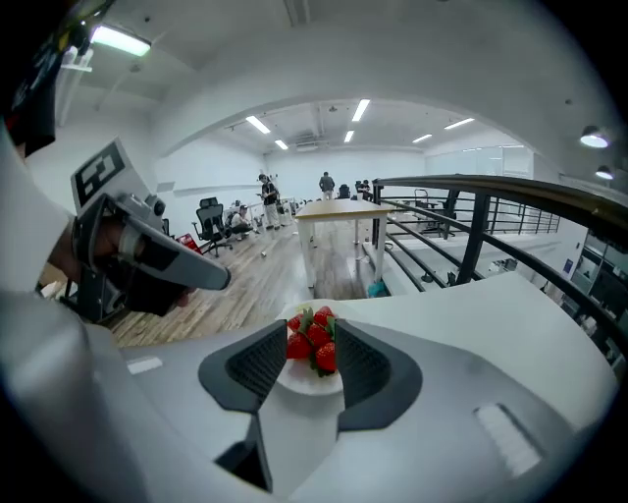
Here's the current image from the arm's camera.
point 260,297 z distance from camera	1.5m
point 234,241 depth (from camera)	3.6m
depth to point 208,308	1.3m
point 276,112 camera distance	2.9m
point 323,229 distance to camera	3.6m
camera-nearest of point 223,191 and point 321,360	Point 321,360
